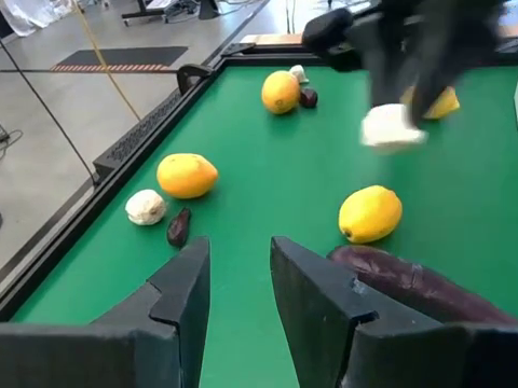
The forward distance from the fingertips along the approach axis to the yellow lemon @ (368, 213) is 209 mm.
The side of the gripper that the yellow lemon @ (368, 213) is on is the right.
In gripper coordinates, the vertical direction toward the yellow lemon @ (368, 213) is down.
